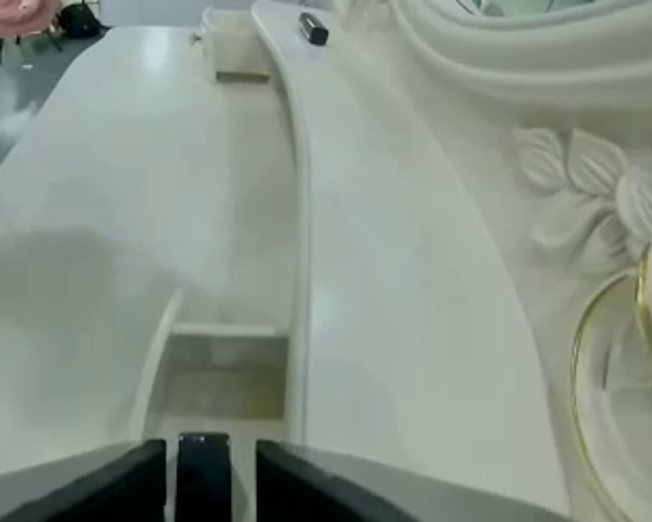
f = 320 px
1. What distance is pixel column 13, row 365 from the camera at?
approximately 119 millimeters
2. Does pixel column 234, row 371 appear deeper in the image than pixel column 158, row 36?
no
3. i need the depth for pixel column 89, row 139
approximately 257 millimeters
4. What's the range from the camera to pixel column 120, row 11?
approximately 1902 millimeters
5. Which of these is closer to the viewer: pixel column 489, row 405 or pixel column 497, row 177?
pixel column 489, row 405
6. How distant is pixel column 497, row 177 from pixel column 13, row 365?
approximately 325 millimeters
